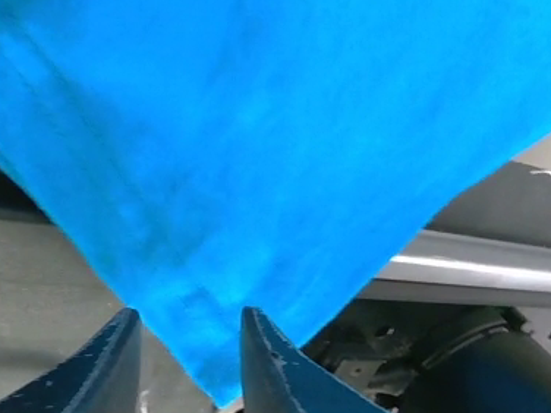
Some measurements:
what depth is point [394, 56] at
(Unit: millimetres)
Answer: ~143 mm
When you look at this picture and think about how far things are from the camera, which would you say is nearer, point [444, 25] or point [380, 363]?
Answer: Point [444, 25]
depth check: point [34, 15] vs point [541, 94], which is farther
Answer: Point [541, 94]
